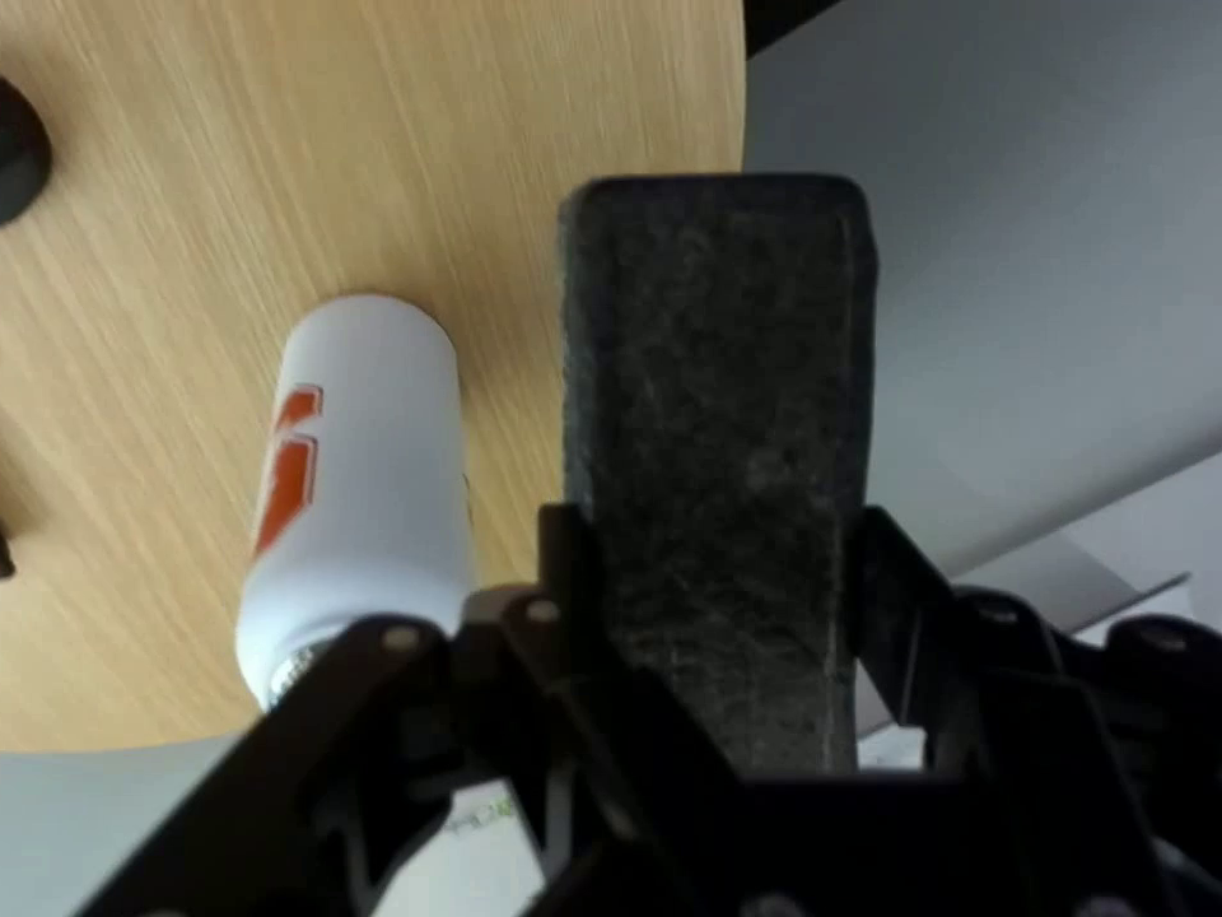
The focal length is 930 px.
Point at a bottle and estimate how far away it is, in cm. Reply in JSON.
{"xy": [363, 552], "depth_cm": 32.8}
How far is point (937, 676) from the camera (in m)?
0.126
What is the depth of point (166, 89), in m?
0.400
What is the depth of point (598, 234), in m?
0.151
